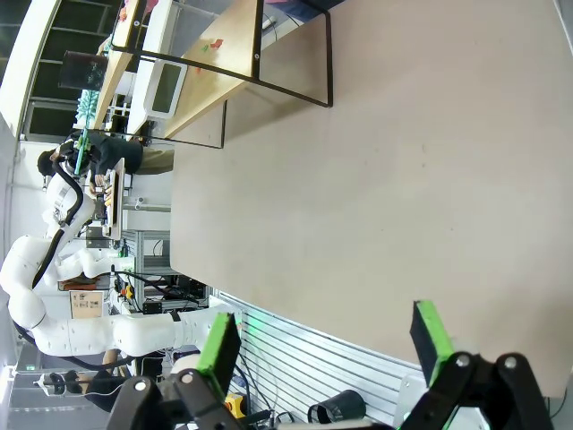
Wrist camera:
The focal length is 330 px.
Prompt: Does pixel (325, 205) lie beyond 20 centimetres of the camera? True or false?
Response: true

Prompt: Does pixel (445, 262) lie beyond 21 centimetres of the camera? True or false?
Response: true

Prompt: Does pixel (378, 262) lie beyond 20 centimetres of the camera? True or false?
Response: true

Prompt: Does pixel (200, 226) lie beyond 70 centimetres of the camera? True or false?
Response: true

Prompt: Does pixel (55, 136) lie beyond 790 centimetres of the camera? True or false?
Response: false

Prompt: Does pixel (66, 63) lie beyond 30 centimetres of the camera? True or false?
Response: true

